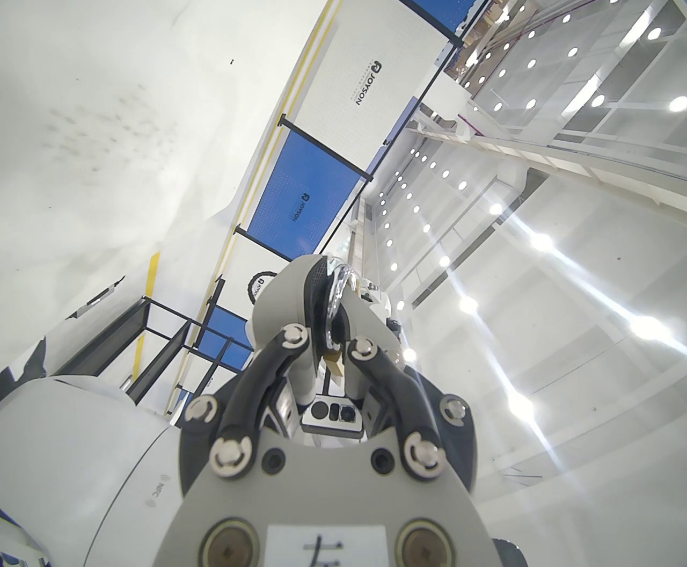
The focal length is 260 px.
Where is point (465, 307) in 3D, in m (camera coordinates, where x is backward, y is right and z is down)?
(-8.637, 4.468, 0.784)

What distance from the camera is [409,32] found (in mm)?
2208

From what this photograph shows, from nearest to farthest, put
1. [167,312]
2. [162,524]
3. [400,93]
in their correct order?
[162,524]
[400,93]
[167,312]

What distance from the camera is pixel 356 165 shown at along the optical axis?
118.30 inches

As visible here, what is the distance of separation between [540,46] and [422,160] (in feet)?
18.987

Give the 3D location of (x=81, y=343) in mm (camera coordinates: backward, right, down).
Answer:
(-1613, -1691, 399)

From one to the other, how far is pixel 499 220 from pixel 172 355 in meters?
10.094

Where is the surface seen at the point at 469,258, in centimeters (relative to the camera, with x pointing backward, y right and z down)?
(-910.5, 486.8, -92.3)

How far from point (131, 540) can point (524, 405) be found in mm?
9009

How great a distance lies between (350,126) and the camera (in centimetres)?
276.6

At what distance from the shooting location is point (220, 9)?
0.695 feet

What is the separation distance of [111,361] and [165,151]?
8.274ft

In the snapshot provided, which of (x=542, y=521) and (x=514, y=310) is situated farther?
(x=514, y=310)

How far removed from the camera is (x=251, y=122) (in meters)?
0.447

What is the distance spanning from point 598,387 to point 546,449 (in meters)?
2.016

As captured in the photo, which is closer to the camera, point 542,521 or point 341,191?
point 341,191

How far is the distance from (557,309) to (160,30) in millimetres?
9217

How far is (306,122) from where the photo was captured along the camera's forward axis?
2803 millimetres

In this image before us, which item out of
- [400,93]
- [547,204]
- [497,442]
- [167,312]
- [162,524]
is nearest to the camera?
[162,524]

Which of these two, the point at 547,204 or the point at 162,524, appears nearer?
the point at 162,524

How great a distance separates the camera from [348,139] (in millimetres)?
2854

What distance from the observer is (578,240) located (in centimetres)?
675.4

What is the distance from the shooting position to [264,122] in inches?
20.17
